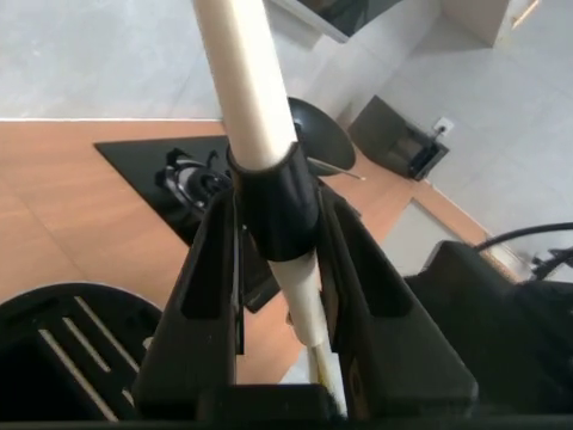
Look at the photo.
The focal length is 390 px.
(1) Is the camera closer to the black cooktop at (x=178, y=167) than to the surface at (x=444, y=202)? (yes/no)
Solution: yes
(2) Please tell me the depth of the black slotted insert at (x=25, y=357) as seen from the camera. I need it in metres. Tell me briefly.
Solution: Roughly 0.18 meters from the viewpoint.
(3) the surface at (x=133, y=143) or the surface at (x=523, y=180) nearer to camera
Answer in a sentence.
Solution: The surface at (x=133, y=143) is closer.
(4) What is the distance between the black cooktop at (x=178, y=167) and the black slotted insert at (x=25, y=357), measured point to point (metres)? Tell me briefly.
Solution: Around 0.63 meters.
